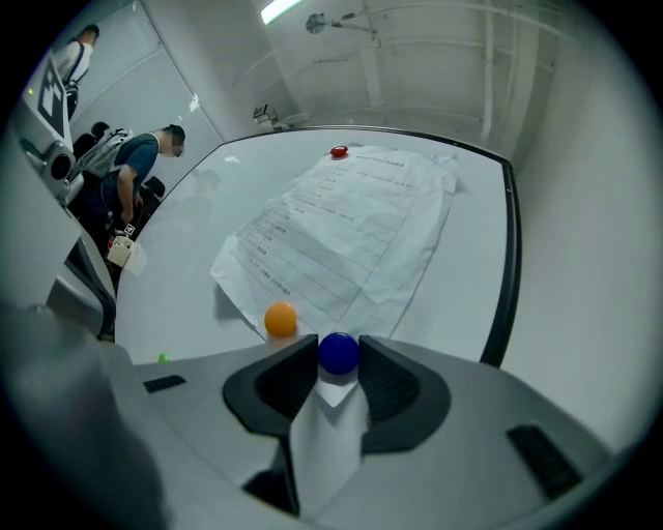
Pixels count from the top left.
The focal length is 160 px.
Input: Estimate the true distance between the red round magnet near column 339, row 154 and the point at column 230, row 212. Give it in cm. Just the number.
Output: 20.6
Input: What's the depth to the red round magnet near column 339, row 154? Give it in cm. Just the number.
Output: 22.7
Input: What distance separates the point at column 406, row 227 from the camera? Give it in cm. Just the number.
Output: 13.9
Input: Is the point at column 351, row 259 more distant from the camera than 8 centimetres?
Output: yep
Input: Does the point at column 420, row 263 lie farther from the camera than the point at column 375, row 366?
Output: yep
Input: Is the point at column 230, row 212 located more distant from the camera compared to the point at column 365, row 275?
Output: yep
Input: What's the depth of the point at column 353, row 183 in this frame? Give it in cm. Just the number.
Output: 18.6
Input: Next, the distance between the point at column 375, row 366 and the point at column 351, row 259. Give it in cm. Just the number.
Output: 8.7
